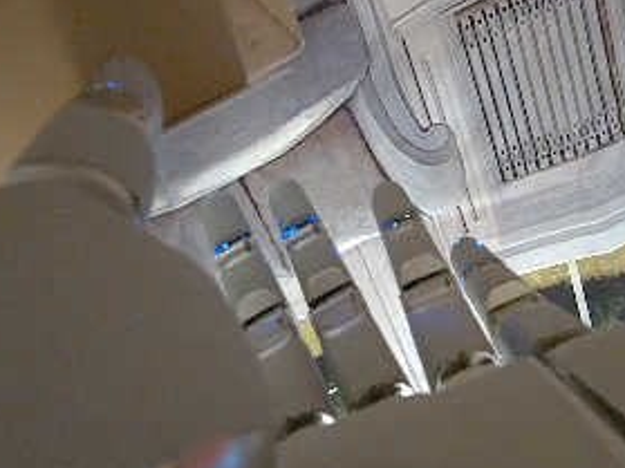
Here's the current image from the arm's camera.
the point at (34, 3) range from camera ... 12.8 cm.
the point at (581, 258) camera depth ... 62.4 cm.
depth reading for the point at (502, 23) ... 54.8 cm.
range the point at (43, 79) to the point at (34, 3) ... 1.7 cm.
